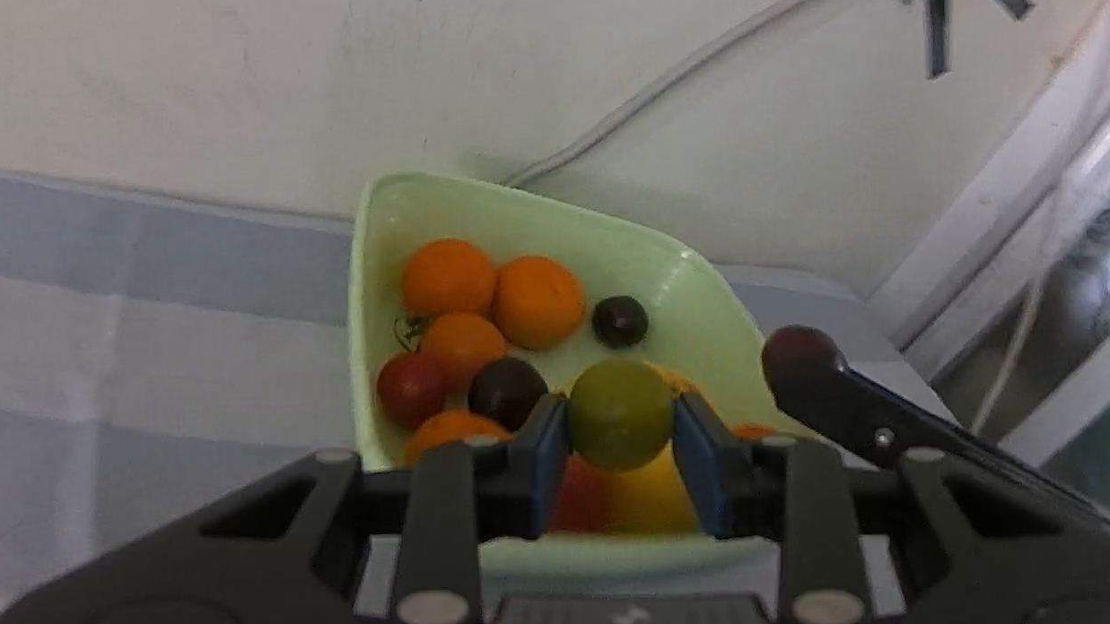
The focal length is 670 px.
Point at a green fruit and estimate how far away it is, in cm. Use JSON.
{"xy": [621, 401], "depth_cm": 13.7}
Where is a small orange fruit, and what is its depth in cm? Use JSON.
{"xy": [536, 296], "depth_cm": 26.8}
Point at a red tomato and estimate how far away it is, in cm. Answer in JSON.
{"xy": [412, 385], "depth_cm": 20.8}
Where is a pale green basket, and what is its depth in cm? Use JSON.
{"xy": [705, 336], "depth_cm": 30.6}
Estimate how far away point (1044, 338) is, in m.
0.509
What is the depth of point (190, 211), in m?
0.242
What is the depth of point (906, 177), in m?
0.478
